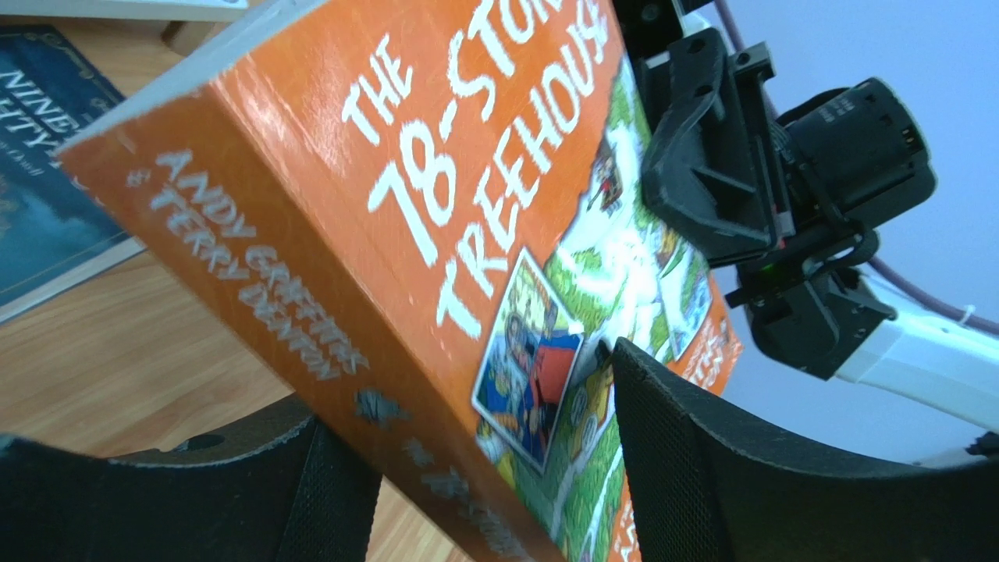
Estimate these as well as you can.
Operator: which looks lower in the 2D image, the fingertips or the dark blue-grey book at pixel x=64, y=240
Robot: The fingertips.
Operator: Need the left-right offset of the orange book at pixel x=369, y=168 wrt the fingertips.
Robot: Left by 2.0 cm.
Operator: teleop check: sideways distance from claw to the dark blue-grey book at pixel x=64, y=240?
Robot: Left by 22.3 cm.
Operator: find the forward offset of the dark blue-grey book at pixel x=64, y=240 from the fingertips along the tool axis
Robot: 9.6 cm.
